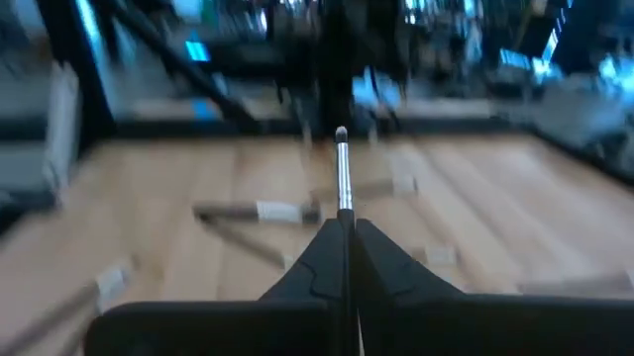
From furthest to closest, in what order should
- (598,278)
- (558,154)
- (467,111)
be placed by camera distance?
(467,111)
(558,154)
(598,278)

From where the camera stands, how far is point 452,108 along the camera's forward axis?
650 millimetres

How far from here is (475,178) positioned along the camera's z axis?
1.427 ft

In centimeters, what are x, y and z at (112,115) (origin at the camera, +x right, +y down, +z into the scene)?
(-29.6, -9.6, 46.8)

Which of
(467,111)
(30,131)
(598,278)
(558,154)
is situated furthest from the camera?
(467,111)

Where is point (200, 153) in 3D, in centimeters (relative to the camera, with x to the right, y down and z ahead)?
(-16.3, -3.8, 46.1)

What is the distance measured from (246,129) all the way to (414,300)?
0.473m

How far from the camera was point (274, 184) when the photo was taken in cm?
39.8

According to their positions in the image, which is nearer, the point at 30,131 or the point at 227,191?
the point at 227,191

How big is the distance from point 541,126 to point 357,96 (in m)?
0.337

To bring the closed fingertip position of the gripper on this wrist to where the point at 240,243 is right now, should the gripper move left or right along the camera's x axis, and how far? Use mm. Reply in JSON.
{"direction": "left", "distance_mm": 80}

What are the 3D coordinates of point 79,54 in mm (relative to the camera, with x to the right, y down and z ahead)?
(-301, -161, 408)

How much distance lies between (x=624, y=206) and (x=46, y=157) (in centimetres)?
74.7

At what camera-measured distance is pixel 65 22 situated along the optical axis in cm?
38.7

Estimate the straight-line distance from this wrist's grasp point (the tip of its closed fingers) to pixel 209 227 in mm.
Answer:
244

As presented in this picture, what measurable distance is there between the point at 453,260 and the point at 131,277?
28.3cm

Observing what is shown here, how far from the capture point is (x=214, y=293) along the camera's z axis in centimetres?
25.4

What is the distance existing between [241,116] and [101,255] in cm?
27.9

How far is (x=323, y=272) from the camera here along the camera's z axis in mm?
69

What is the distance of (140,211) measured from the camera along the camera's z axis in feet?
1.113

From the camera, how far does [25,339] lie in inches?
8.42

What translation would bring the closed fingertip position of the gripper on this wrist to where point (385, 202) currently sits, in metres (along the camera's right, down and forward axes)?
(0.073, 0.007, 0.266)

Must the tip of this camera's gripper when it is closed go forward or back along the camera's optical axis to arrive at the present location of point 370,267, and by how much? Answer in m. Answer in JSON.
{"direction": "back", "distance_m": 0.034}

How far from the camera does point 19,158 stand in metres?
0.425

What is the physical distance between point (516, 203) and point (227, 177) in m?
0.357

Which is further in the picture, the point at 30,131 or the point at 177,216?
the point at 30,131

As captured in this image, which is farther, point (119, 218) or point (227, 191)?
point (227, 191)
